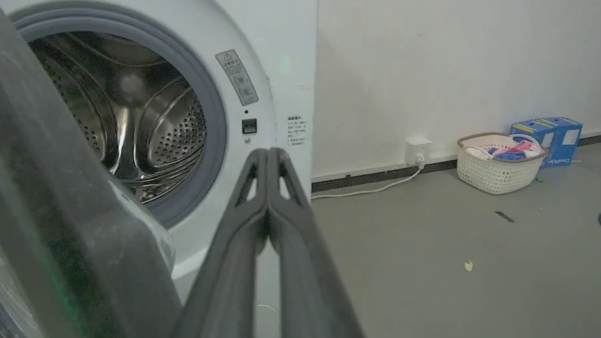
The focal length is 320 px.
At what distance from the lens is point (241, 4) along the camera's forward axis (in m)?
0.375

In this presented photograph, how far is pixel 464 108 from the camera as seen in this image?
130.4 centimetres

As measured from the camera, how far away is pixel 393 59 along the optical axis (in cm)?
109.6

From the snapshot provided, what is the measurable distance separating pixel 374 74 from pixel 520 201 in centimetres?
70.9

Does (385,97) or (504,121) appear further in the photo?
(504,121)

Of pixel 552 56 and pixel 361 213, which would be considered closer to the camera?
pixel 361 213

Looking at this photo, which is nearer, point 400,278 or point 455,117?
point 400,278

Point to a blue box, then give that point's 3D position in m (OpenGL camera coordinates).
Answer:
[546,135], at (1.022, 0.138, -1.368)

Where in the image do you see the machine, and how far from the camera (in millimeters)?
(291, 44), 418 millimeters

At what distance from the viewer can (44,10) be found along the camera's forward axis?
1.049 ft

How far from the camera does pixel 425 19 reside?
1.072m

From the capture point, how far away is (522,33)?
1.237 metres

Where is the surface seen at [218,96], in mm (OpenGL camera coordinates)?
(-115, 100, -432)

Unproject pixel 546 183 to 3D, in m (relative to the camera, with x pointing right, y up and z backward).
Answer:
(0.974, -0.058, -1.324)

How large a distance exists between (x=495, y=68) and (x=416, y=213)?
26.69 inches

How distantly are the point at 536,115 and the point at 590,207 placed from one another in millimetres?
481

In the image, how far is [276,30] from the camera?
40.3cm

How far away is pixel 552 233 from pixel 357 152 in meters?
0.651

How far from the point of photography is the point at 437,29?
3.615ft

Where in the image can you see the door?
(23, 174)
